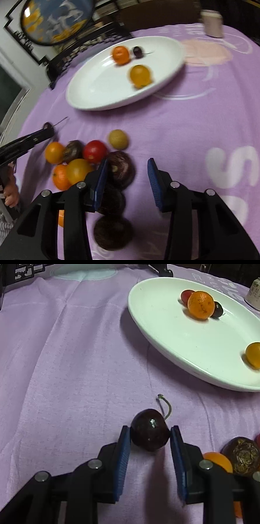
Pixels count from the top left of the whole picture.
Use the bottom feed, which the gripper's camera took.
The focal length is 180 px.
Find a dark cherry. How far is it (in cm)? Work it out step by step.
Position in the image: (150, 429)
Edges: (141, 411), (167, 441)
Size in the image = √((167 − 141)² + (441 − 411)²) = 40 px
Actual size ≈ 2.7 cm
Depth = focal length × actual size / size in the image = 180 × 2.7 / 40 = 12.2 cm
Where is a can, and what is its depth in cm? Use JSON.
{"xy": [259, 294], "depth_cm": 38.7}
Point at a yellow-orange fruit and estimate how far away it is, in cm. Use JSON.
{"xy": [257, 355], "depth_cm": 21.0}
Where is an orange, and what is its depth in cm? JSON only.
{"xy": [201, 305], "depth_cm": 24.3}
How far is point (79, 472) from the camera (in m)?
0.07
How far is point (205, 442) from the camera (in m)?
0.15
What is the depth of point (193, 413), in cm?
16.9
